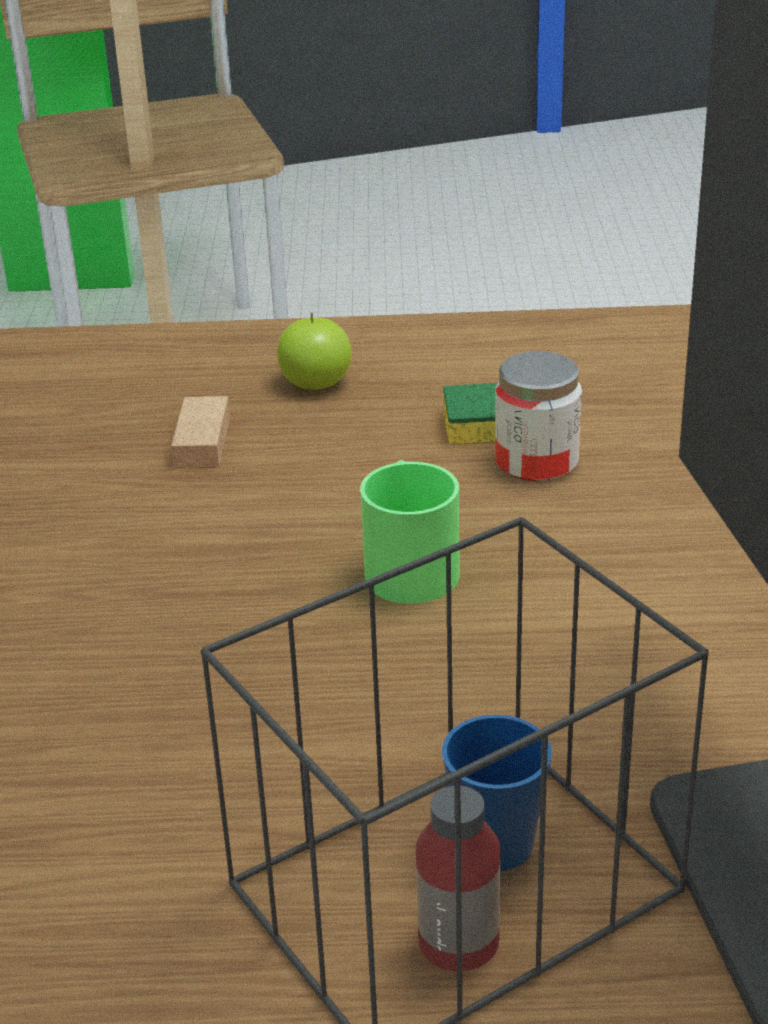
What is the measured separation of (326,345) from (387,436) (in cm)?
11.1

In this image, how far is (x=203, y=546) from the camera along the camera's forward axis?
1294 millimetres

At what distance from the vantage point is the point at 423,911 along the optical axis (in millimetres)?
902

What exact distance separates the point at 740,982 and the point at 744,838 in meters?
0.114

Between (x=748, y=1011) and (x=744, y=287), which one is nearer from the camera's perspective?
(x=748, y=1011)

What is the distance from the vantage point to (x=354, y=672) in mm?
1148

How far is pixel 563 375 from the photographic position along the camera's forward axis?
1.323 m

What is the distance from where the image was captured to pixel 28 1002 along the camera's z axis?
0.905 meters

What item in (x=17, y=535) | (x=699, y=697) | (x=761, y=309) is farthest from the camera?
(x=17, y=535)

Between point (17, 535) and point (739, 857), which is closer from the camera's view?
point (739, 857)

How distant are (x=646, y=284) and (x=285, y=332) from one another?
6.628ft

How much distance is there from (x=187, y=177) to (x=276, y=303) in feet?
1.004

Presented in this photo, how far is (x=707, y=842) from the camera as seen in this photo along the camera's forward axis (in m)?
0.979

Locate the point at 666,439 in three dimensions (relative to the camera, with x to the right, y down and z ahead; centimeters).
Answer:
(25.5, -6.5, 141.3)

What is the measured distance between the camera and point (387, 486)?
1.239 m

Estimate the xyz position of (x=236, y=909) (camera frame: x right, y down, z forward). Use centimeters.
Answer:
(-9.0, 24.3, 95.9)

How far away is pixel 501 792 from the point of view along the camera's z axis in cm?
93.0
